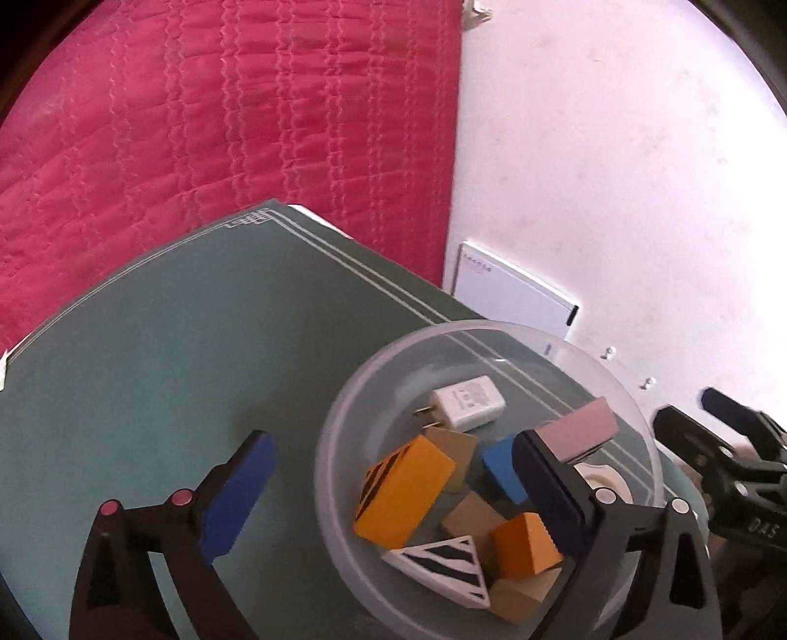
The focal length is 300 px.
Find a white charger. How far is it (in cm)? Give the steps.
Position in the image: (468, 401)
Edges: (432, 416), (501, 395)
Size in pixels = sqrt((501 - 432)^2 + (416 - 395)^2) = 72 px
True size: about 4.9 cm
Depth = focal length * true size / size in pixels = 300 * 4.9 / 72 = 20.4 cm
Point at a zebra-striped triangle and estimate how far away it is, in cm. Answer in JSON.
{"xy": [443, 564], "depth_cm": 11.3}
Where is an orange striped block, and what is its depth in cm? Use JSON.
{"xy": [404, 490], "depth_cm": 13.6}
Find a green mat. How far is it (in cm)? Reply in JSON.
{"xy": [172, 355], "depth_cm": 23.4}
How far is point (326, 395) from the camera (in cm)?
22.0
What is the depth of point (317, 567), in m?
0.134
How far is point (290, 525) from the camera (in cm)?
15.1
